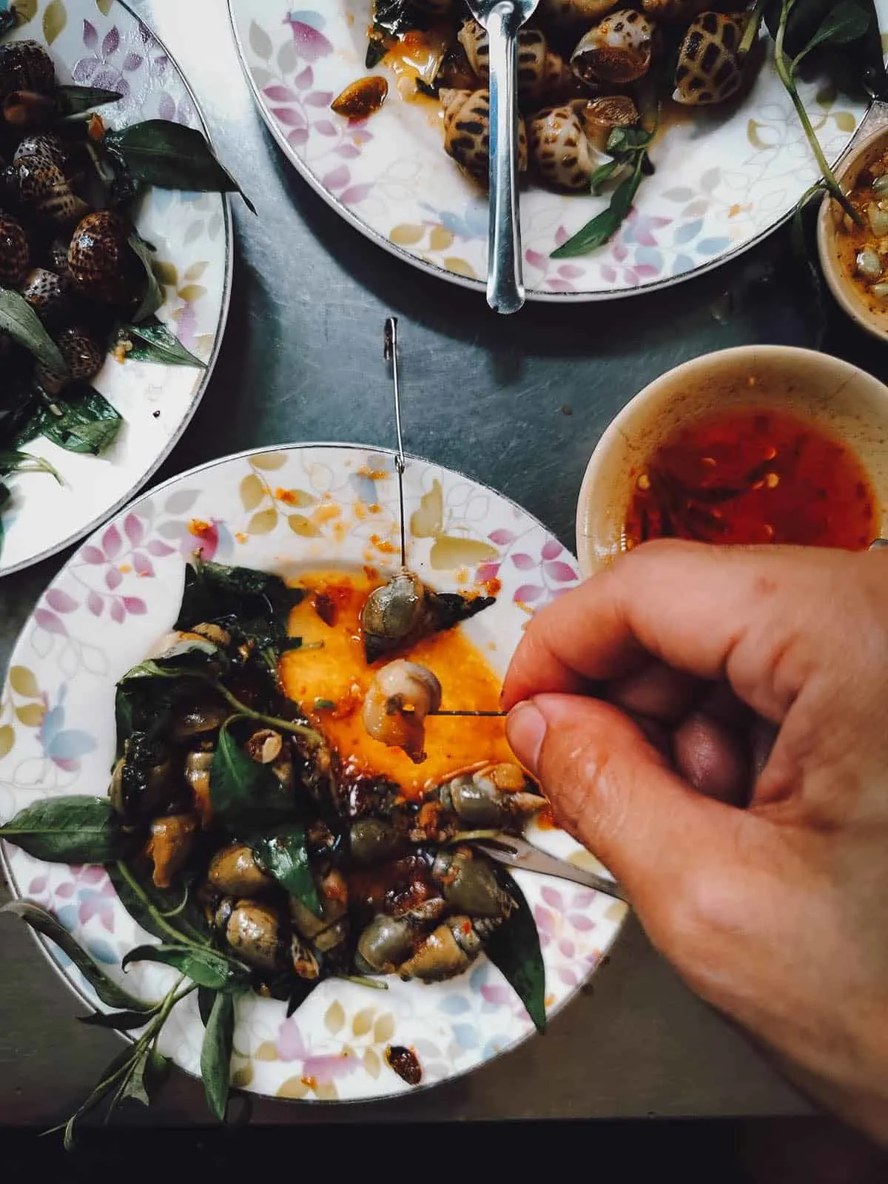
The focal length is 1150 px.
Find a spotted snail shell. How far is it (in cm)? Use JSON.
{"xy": [530, 63], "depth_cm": 33.3}
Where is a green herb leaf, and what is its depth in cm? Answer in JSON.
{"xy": [520, 952], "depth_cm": 33.0}
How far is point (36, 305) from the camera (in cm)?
33.4
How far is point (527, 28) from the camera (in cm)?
33.6
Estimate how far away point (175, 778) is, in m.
0.331
